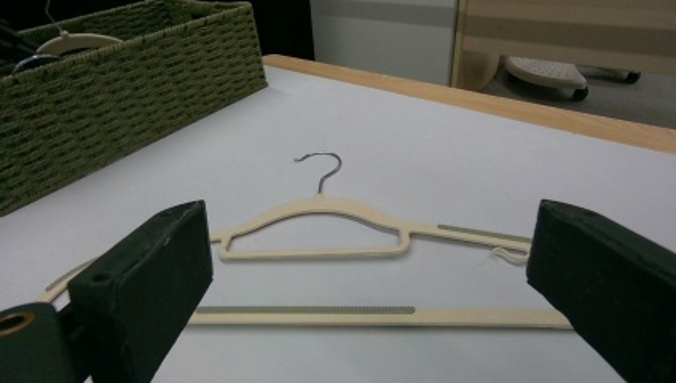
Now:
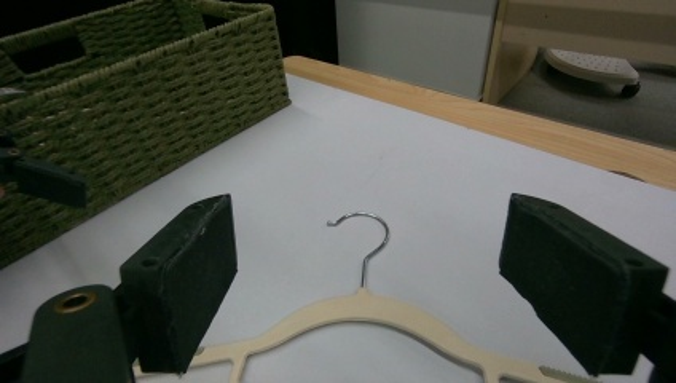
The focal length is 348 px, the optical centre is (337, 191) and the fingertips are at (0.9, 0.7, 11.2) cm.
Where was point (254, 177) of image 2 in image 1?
[235, 136]
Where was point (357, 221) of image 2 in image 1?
[317, 157]
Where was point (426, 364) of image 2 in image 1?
[361, 233]
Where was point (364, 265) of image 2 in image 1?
[321, 182]
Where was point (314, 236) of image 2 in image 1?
[284, 168]
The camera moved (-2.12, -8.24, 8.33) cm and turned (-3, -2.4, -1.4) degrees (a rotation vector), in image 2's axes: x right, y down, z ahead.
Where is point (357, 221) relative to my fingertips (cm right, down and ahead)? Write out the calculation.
Match in image 1: (317, 157)
Lens distortion: small
With the camera's turn undone = (317, 157) rotated by (3, 2.4, 1.4) degrees = (333, 138)
Parallax in y = 138 - 221 = -83 px
Pixels from centre = 138 - 191 = -53 px
Depth = (focal length * move down - pixels from centre * move ahead) / parallax = (348 * (-8.24) - (-53) * 8.33) / (-83) = (-2867.52 - (-441.49)) / (-83) = -2426.03 / (-83) = 29.2 cm
Right of the camera = (x - centre x) * depth / focal length = (357 - 337) * 29.2 / 348 = 1.7 cm
Down from the camera = (y - centre y) * depth / focal length = (221 - 191) * 29.2 / 348 = 2.5 cm
Offset = (right, down, depth) - fingertips = (1.7, 2.5, 29.2) - (0.9, 0.7, 11.2) = (0.8, 1.8, 18.0) cm
Between the fingers? no
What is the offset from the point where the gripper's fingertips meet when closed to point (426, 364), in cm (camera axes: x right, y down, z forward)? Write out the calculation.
Match in image 1: (361, 233)
Lens distortion: small
With the camera's turn undone = (361, 233) rotated by (3, 2.4, 1.4) degrees = (375, 215)
Parallax in y = 215 - 364 = -149 px
Pixels from centre = 215 - 191 = 24 px
Depth = (focal length * move down - pixels from centre * move ahead) / parallax = (348 * (-8.24) - 24 * 8.33) / (-149) = (-2867.52 - 199.92) / (-149) = -3067.44 / (-149) = 20.6 cm
Right of the camera ~ 5.3 cm
Down from the camera ~ 10.4 cm
Offset = (right, down, depth) - fingertips = (5.3, 10.4, 20.6) - (0.9, 0.7, 11.2) = (4.4, 9.7, 9.4) cm
Between the fingers? no
